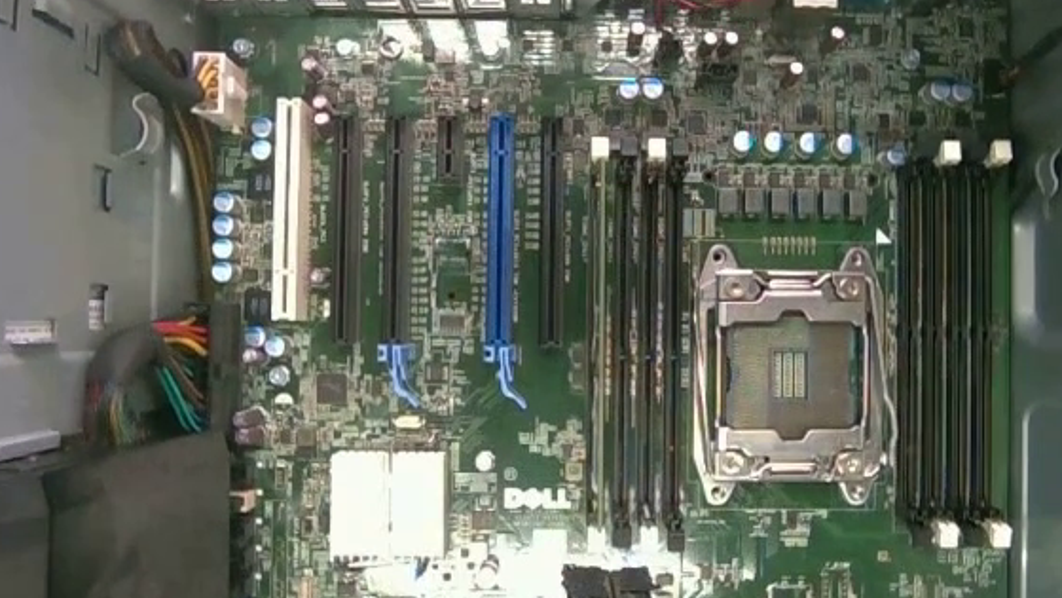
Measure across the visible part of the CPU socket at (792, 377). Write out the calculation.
True size ≈ 8.3 cm
Edge pixels: (792, 272), (792, 481)
Size in the image = 481 − 272 = 209 px
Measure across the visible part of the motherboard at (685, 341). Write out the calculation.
True size ≈ 30.3 cm
Edge pixels: (247, 341), (1006, 341)
Size in the image = 1006 − 247 = 759 px
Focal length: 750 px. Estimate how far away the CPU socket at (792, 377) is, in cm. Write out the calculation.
Depth = focal length × true size / size in the image = 750 × 8.3 / 209 = 29.8 cm
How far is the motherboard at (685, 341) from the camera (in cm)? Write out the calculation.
Depth = focal length × true size / size in the image = 750 × 30.3 / 759 = 29.9 cm
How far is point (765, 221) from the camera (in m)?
0.30
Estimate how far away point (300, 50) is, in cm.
30.2
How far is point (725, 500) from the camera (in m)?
0.30
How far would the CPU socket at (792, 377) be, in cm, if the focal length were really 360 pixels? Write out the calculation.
Depth = focal length × true size / size in the image = 360 × 8.3 / 209 = 14.3 cm
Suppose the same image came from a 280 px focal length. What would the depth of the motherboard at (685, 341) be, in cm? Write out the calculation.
Depth = focal length × true size / size in the image = 280 × 30.3 / 759 = 11.2 cm
